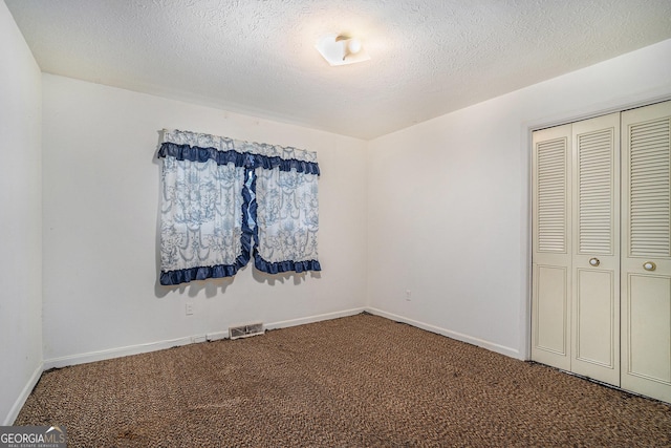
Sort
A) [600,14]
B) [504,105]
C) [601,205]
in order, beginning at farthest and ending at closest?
1. [504,105]
2. [601,205]
3. [600,14]

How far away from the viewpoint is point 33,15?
2.01m

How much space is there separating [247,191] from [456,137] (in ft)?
7.65

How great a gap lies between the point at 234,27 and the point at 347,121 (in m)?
1.97

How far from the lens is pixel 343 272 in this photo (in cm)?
453

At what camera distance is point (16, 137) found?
6.94 ft

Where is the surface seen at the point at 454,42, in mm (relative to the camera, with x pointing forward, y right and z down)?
(2275, 813, -1239)

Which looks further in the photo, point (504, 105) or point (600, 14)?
point (504, 105)

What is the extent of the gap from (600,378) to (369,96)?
3.01 m

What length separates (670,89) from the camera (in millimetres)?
2238

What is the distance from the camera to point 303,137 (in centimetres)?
418

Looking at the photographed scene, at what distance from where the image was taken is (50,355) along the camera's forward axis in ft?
8.93

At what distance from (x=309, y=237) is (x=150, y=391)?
226cm

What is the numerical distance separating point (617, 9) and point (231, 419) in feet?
10.9

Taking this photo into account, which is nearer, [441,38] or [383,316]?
[441,38]

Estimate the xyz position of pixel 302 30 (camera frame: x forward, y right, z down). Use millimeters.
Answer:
(2160, -214, -1251)

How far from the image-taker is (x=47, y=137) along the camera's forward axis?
8.97 feet

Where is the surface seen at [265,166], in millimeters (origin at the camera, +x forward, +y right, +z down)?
(3770, -789, -653)

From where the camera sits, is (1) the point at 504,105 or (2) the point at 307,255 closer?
(1) the point at 504,105

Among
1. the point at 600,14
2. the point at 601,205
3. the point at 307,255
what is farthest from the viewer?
the point at 307,255

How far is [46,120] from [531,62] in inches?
153

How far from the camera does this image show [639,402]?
7.40ft

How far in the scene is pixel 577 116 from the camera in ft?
8.80
